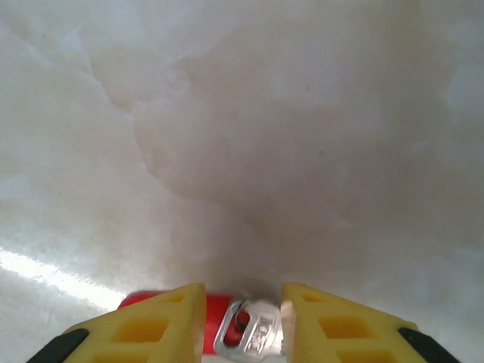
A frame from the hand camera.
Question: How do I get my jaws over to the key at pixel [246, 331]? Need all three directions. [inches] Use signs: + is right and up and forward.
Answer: [+0.0, -0.7, +0.1]

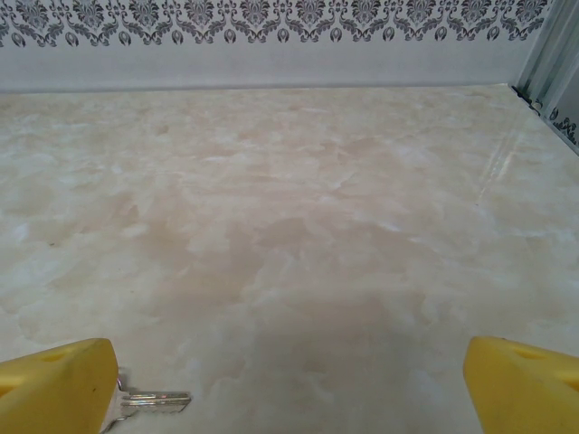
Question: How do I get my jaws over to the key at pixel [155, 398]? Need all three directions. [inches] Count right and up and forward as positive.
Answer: [-2.5, -3.0, +1.8]

